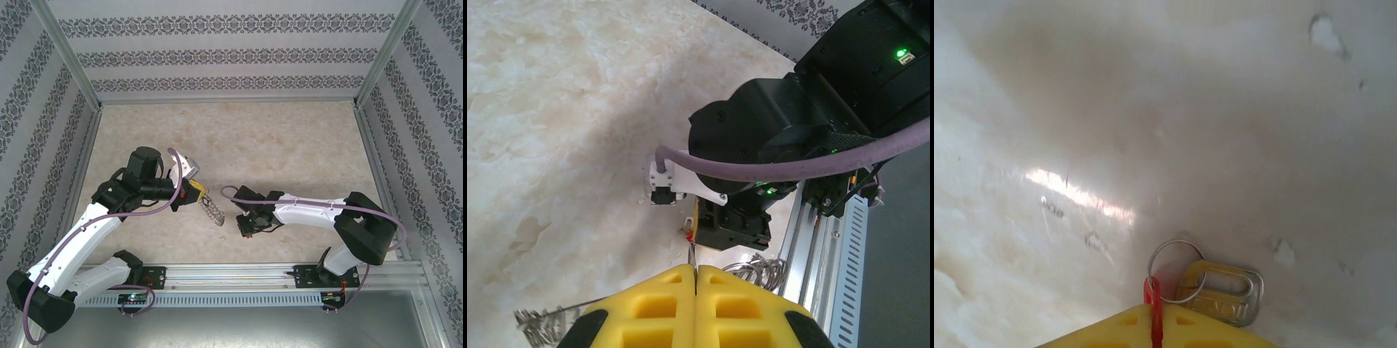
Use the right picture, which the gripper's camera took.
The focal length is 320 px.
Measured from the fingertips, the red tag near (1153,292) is 8 mm away.
